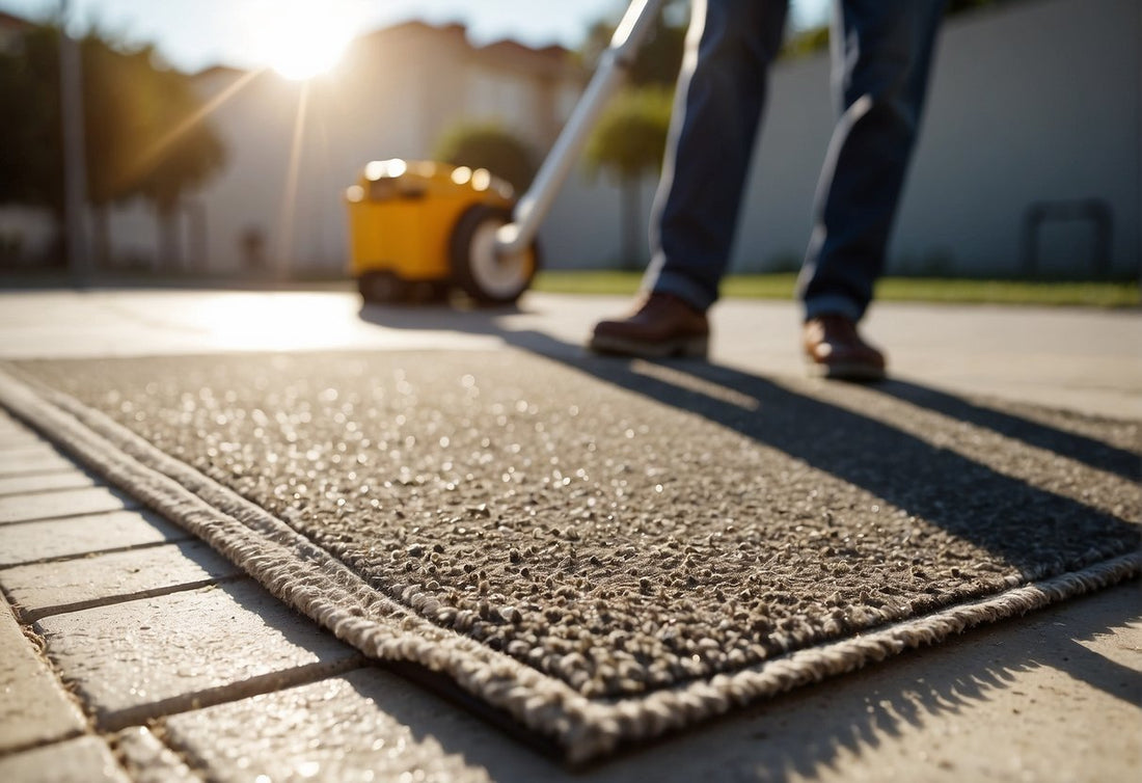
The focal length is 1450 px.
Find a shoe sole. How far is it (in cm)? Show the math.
Position in the image: (651, 348)
Endpoints: (587, 347), (708, 349)
Size in pixels = √((708 − 587)² + (349 − 347)²) = 121 px
Physical size ≈ 23.4 cm
Distance from the camera = focal length × physical size ÷ size in pixels = 1450 × 23.4 ÷ 121 = 280.4 cm
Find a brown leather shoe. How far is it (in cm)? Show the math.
Position in the image: (654, 330)
Endpoints: (591, 338), (708, 325)
Size in pixels = √((708 − 591)² + (338 − 325)²) = 118 px
Physical size ≈ 22.8 cm
Distance from the camera = focal length × physical size ÷ size in pixels = 1450 × 22.8 ÷ 118 = 280.2 cm
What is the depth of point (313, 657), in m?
1.472
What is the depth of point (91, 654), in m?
1.464
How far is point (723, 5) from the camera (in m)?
2.707
